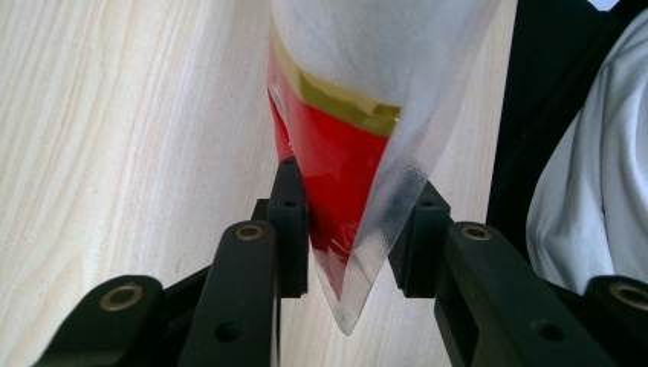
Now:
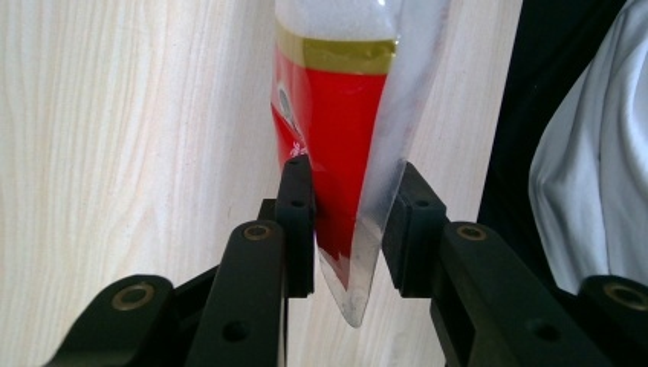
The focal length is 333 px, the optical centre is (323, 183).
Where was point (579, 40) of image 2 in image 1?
[565, 91]
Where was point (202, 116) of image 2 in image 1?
[155, 148]
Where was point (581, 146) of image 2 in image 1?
[583, 196]
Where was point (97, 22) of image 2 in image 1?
[40, 37]
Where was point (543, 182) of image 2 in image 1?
[543, 236]
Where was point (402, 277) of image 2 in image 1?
on the gripper
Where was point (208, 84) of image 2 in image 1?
[166, 112]
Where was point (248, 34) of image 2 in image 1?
[217, 60]
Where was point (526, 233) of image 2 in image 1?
hidden
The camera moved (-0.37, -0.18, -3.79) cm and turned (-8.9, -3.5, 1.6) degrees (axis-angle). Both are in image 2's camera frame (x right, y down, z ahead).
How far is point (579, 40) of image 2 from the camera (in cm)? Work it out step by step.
Match in image 1: (565, 91)
Lens distortion: small
Without the rotation = (565, 91) rotated by (8.9, 3.5, -1.6) degrees = (610, 18)
Parallax in x = 610 - 579 = 31 px
Pixels from centre = 610 - 323 = 287 px
Depth = (focal length * move right - pixels from centre * move ahead) / parallax = (333 * (-0.37) - 287 * (-3.79)) / 31 = (-123.21 - (-1087.73)) / 31 = 964.52 / 31 = 31.1 cm
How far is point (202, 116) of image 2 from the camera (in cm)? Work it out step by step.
Match in image 1: (155, 148)
Lens distortion: small
Without the rotation = (155, 148) rotated by (8.9, 3.5, -1.6) degrees = (174, 101)
Parallax in x = 174 - 202 = -28 px
Pixels from centre = 174 - 323 = -149 px
Depth = (focal length * move right - pixels from centre * move ahead) / parallax = (333 * (-0.37) - (-149) * (-3.79)) / (-28) = (-123.21 - 564.71) / (-28) = -687.92 / (-28) = 24.6 cm
